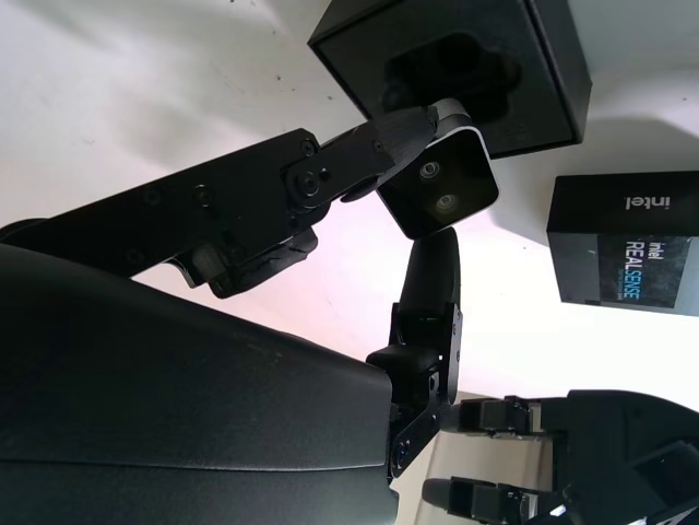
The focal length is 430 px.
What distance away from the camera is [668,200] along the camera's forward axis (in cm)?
21.1

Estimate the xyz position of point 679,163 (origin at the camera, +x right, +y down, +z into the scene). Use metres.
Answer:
(0.160, -0.050, 0.211)

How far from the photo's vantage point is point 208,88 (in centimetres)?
28.7

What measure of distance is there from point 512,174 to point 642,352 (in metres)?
0.265

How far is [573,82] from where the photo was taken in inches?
6.50

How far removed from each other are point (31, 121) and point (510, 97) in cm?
47.4

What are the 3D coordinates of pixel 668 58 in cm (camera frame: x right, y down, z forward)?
(12.5, -8.2, 17.0)

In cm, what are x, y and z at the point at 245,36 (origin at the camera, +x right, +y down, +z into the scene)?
(-6.3, -12.6, 23.6)

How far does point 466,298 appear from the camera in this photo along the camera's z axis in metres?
0.440

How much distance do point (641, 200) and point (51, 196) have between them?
0.728 m

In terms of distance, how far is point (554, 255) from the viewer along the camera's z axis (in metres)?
0.250

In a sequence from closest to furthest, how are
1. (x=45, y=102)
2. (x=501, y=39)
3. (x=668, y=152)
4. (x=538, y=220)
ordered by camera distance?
1. (x=501, y=39)
2. (x=668, y=152)
3. (x=538, y=220)
4. (x=45, y=102)

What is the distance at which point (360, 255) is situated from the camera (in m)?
0.442

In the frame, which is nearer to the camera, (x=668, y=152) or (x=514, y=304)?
(x=668, y=152)

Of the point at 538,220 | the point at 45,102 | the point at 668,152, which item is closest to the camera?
the point at 668,152

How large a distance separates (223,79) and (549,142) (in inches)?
8.00

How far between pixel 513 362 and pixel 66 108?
566 mm

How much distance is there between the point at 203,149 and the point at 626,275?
0.323 meters

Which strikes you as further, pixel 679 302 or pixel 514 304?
pixel 514 304

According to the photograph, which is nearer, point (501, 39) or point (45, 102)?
point (501, 39)

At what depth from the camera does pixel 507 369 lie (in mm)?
596

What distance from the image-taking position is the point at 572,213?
0.231 metres

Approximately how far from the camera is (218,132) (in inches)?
12.99
